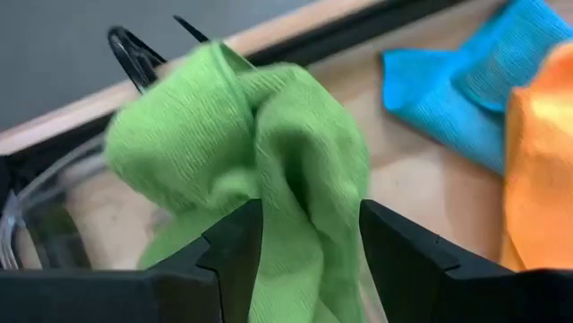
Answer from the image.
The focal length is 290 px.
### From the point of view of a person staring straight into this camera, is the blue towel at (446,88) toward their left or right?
left

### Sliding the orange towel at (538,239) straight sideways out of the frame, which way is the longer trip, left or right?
left

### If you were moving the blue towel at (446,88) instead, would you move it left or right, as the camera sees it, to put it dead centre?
left

